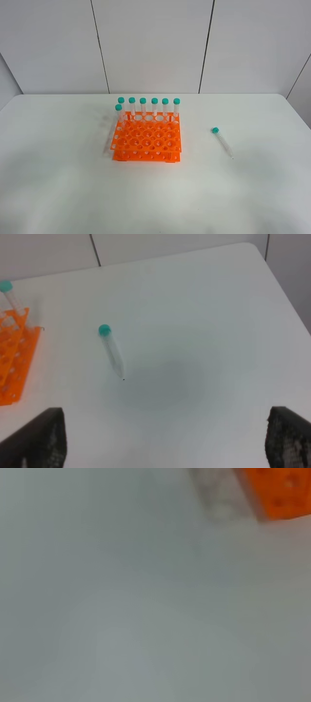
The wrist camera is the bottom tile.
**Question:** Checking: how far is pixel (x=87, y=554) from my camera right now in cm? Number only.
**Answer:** 42.9

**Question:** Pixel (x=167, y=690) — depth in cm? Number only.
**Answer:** 36.4

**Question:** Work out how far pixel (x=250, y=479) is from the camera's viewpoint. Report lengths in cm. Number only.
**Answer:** 46.5

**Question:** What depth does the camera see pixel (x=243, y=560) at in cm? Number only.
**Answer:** 42.6

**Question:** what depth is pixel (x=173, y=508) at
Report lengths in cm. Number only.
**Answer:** 45.7

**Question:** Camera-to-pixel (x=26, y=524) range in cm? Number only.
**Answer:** 44.6

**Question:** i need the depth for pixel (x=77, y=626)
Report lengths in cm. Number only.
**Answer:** 39.1

